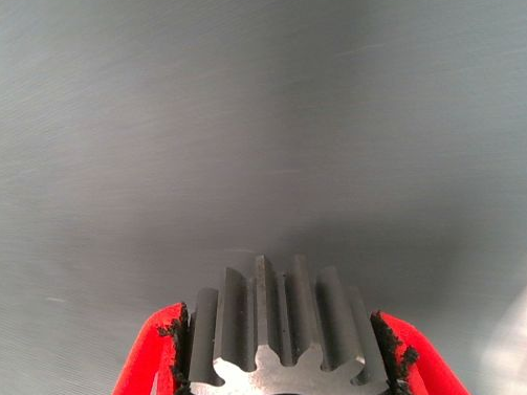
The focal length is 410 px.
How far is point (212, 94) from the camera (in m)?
0.084
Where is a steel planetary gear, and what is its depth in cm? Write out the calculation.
Pixel: (287, 375)
Endpoints: (190, 361), (381, 361)
Span in pixels = 381 - 190 = 191 px
Real span ≈ 3.6 cm
Depth = focal length * real span / span in pixels = 410 * 3.6 / 191 = 7.7 cm
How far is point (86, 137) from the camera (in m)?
0.089
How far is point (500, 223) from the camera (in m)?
0.100
